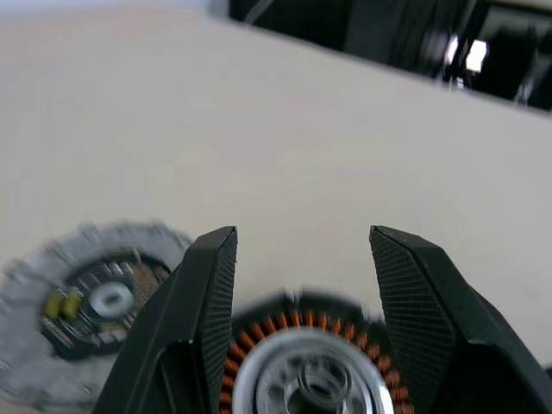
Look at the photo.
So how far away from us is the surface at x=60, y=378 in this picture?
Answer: 11.6 cm.
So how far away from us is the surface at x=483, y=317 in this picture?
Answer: 6.1 cm.
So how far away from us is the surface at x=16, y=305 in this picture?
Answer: 13.7 cm.
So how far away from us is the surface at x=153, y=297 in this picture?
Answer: 6.8 cm.
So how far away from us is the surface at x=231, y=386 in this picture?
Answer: 12.4 cm.
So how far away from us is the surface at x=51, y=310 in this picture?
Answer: 13.8 cm.
